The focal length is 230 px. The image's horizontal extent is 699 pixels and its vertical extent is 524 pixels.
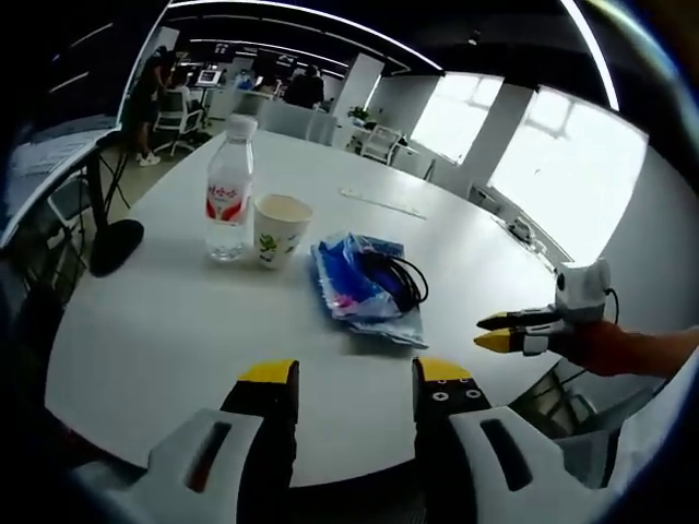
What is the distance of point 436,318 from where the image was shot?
1.136 ft

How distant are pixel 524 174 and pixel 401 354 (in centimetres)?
303.8

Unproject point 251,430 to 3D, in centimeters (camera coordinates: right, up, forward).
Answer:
(-3.3, -5.4, 5.3)

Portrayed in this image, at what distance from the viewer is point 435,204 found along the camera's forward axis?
929 millimetres

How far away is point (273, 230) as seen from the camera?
0.818 feet

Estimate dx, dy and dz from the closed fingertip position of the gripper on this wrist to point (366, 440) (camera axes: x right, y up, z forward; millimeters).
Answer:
(12, -116, 42)

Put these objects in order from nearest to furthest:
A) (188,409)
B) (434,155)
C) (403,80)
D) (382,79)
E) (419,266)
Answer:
(188,409) < (419,266) < (434,155) < (403,80) < (382,79)

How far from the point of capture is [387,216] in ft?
1.940

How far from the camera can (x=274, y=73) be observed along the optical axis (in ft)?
7.550

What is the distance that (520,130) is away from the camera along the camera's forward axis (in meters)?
2.133

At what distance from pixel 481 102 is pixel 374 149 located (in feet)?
6.734

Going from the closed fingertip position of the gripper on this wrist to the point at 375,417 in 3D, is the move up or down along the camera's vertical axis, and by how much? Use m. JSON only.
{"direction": "down", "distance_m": 0.104}

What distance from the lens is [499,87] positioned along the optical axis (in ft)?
7.515

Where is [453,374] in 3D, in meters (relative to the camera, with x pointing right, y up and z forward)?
(0.044, -0.051, 0.088)

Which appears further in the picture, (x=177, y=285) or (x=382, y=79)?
(x=382, y=79)

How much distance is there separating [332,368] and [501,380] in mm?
278

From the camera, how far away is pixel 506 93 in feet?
7.141

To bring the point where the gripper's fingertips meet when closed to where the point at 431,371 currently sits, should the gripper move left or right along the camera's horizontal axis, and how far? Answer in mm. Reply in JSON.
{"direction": "right", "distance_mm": 37}

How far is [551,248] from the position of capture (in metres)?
1.853

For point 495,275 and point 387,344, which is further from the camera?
point 495,275

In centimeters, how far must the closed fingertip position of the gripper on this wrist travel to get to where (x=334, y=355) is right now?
12.1

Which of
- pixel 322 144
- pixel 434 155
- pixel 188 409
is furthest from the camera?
pixel 434 155

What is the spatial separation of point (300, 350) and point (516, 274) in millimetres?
816

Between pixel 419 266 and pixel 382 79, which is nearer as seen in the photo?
pixel 419 266

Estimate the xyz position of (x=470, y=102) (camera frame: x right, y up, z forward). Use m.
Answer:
(1.955, 2.720, 2.914)

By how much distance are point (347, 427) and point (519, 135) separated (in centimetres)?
346.8

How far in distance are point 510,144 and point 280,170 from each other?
10.231 feet
